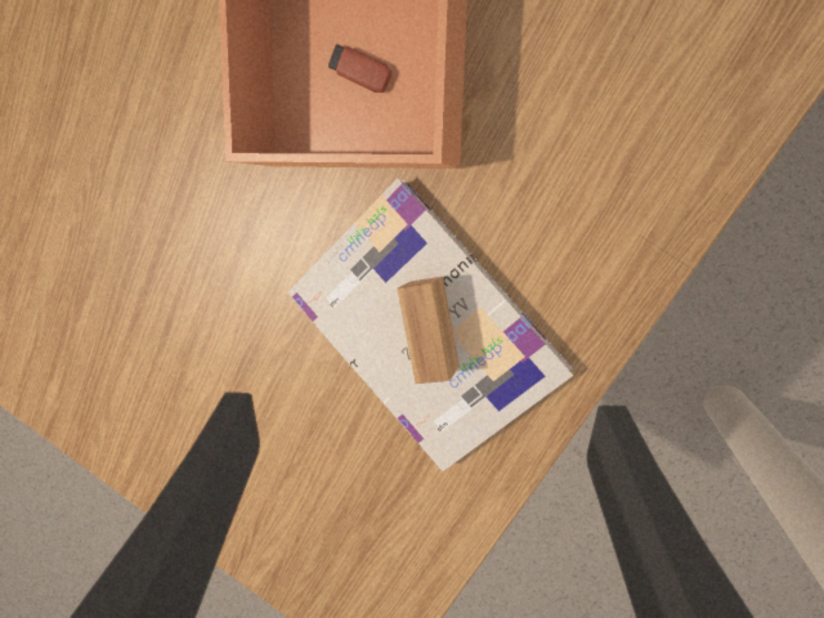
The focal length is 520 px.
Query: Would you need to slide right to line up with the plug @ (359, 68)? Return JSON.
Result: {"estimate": false}
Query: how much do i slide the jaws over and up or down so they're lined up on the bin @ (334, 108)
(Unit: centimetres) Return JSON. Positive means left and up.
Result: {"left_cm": 8.0, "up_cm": 0.9}
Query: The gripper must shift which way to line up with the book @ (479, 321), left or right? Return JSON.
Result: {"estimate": "right"}
